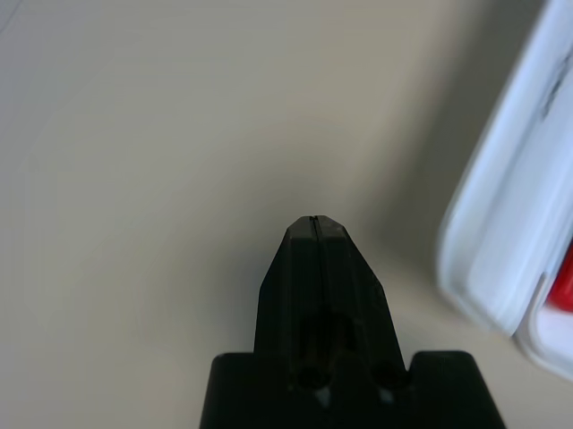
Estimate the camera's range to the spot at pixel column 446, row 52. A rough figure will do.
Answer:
19 centimetres
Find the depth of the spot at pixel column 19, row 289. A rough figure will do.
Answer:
20 centimetres
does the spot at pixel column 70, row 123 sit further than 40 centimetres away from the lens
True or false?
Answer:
False
